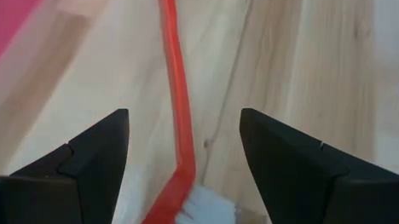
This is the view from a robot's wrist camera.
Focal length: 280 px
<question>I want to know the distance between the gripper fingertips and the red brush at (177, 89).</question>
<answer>2.0 in</answer>
